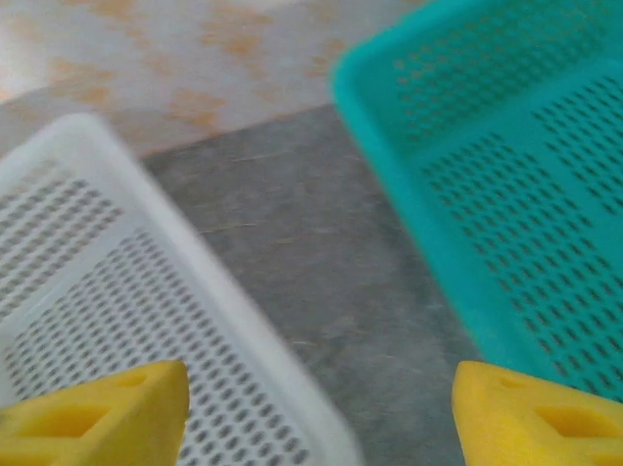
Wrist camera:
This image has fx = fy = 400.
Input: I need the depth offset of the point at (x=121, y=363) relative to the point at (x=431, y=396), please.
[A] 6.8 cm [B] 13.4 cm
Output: A
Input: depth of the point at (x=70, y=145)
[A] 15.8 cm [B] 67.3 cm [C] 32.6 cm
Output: C
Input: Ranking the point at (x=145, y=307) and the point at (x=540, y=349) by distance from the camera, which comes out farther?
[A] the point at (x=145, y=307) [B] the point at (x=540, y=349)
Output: A
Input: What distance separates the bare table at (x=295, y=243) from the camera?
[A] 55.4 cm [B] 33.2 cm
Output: B
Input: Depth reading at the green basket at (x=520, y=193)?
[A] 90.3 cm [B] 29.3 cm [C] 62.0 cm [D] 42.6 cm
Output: B
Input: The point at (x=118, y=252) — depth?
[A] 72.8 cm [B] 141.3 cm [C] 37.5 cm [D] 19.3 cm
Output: C
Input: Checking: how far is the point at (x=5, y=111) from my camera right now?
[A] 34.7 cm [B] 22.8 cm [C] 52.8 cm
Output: A
